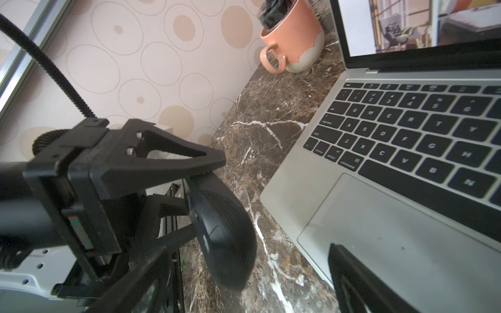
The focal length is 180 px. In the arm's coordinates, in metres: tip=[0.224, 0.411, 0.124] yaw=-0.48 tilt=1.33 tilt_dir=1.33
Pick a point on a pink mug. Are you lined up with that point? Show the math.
Pink mug: pixel (294, 40)
Spot straight below the gripper: (334, 285)
Gap right in the image ≈ 0.065 m (as if seen from straight overhead; perspective puts the point's pixel left of the landing spot)
Gap up in the image ≈ 0.300 m
Image right, in the arm's axes = (cos(yaw), sin(yaw)) = (cos(-0.48), sin(-0.48)) = (0.887, -0.462)
Image up, in the arm's axes = (-sin(yaw), cos(yaw)) = (0.462, 0.887)
Move = gap right × image right + gap up × image up = 0.065 × (0.887, -0.462) + 0.300 × (0.462, 0.887) = (0.196, 0.236) m
New position = tip + move = (0.224, 0.411) + (0.196, 0.236) = (0.420, 0.647) m
Distance to move = √(0.196² + 0.236²) = 0.307 m
Lined up (within 0.02 m)? 0.307 ≥ 0.02, so no
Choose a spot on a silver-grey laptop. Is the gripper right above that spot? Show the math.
Silver-grey laptop: pixel (385, 183)
Spot straight below the gripper: (334, 285)
Gap right in the image ≈ 0.069 m
Gap up in the image ≈ 0.062 m
Image right, in the arm's axes = (cos(yaw), sin(yaw)) = (cos(-0.48), sin(-0.48)) = (0.887, -0.462)
Image up, in the arm's axes = (-sin(yaw), cos(yaw)) = (0.462, 0.887)
Move = gap right × image right + gap up × image up = 0.069 × (0.887, -0.462) + 0.062 × (0.462, 0.887) = (0.090, 0.023) m
New position = tip + move = (0.224, 0.411) + (0.090, 0.023) = (0.314, 0.434) m
Distance to move = √(0.090² + 0.023²) = 0.093 m
Lined up (within 0.02 m)? 0.093 ≥ 0.02, so no
